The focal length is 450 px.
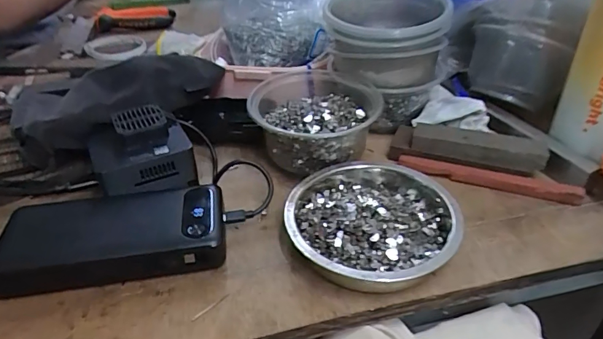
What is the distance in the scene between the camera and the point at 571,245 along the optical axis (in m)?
0.330

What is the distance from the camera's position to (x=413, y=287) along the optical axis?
0.988 feet

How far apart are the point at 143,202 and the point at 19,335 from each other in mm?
118

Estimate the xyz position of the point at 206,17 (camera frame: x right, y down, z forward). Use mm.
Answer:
(-170, -272, 807)

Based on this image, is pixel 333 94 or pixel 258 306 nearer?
pixel 258 306

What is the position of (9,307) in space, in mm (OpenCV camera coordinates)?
(-195, 92, 302)

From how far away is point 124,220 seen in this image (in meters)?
0.338

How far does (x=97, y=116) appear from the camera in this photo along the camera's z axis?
0.405m

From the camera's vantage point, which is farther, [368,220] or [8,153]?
[8,153]

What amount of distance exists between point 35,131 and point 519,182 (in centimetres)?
40.9

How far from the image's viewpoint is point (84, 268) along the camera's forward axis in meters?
0.304

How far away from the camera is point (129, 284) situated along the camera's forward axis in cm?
31.2

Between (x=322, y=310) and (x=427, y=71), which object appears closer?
(x=322, y=310)

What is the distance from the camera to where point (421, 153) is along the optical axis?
40.4cm

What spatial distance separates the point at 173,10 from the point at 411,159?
0.687m

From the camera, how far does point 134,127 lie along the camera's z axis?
0.381 m

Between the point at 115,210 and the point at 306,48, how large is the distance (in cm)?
26.6

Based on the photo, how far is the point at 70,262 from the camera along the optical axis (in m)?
0.302

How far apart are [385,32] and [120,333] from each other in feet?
0.980

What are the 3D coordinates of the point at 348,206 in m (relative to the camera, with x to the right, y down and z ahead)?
(0.034, 0.026, 0.325)

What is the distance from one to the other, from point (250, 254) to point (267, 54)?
0.250 m
